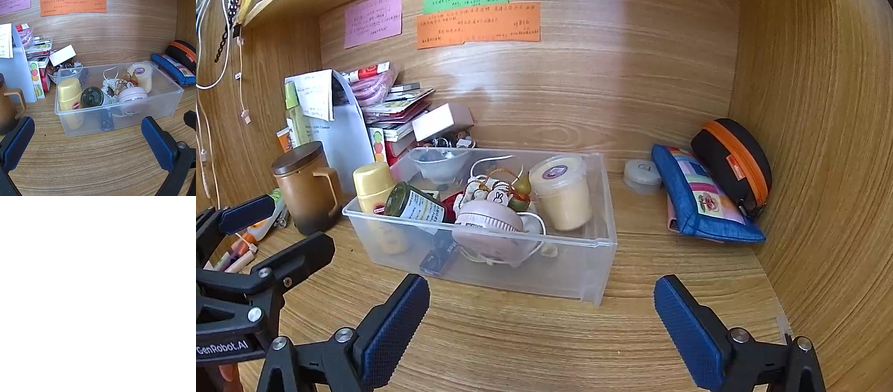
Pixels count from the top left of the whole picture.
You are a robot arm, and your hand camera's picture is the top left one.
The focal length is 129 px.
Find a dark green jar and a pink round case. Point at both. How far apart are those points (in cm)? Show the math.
Dark green jar: pixel (93, 97), depth ≈ 21.3 cm
Pink round case: pixel (132, 94), depth ≈ 22.6 cm
Gap in the image plane ≈ 7.2 cm
Depth gap = 22.6 - 21.3 = 1.3 cm
Total distance = √(gap in the image plane² + depth gap²) = √(7.2² + 1.3²) = 7.3 cm
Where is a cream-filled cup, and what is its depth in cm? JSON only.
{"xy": [141, 76], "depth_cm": 29.0}
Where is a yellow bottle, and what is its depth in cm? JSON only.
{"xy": [70, 96], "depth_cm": 20.6}
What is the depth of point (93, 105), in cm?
20.7
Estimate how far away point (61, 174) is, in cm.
16.3
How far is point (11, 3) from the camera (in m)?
0.296
